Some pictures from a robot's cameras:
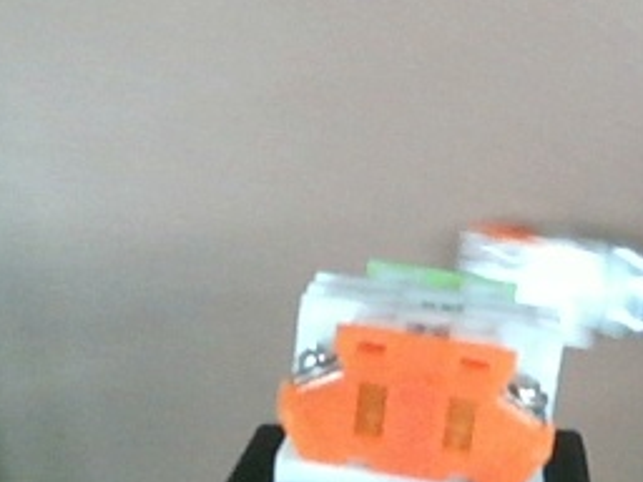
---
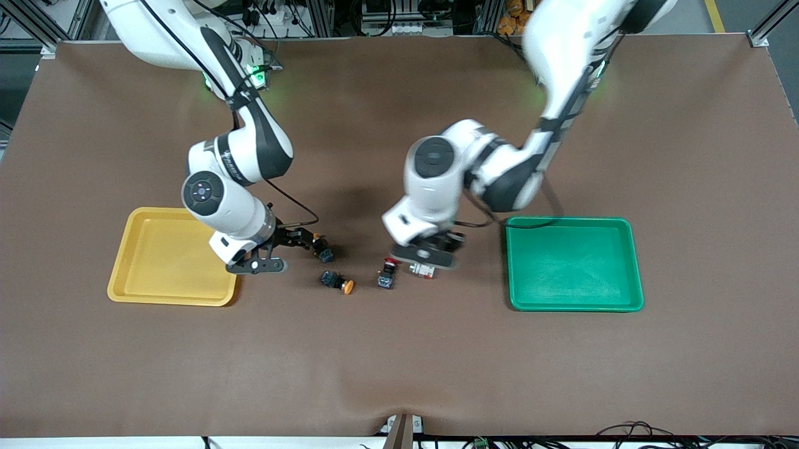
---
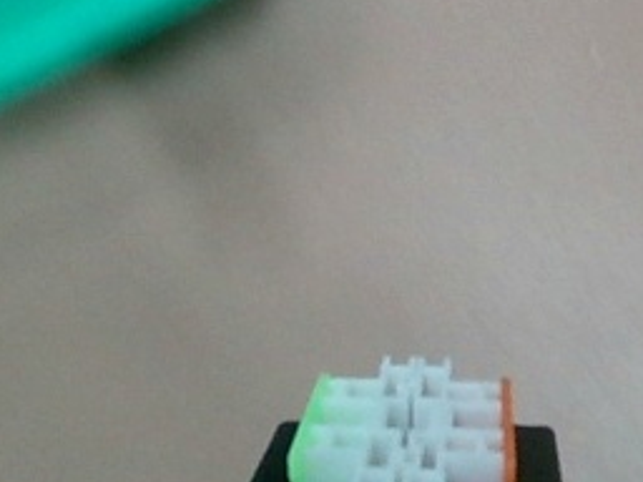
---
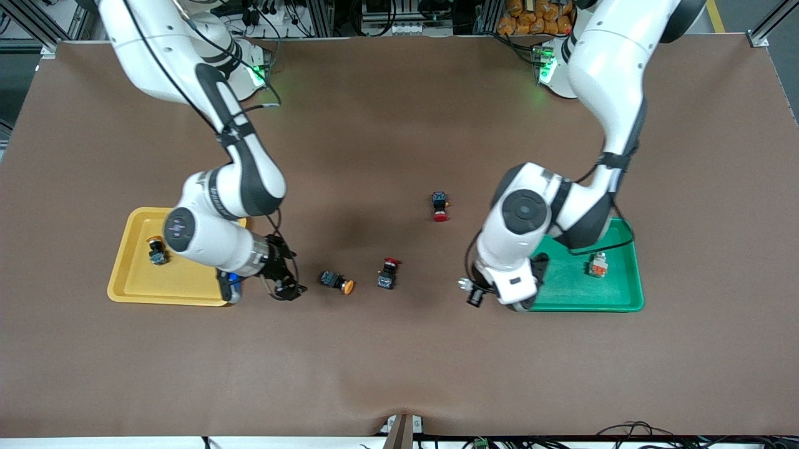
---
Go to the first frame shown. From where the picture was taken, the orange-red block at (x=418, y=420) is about 13.0 cm away.
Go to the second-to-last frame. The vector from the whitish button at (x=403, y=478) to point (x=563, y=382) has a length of 19.2 cm.
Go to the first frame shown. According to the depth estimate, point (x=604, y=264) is 28.8 cm from the camera.
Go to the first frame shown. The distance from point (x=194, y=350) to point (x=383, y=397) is 22.5 cm.
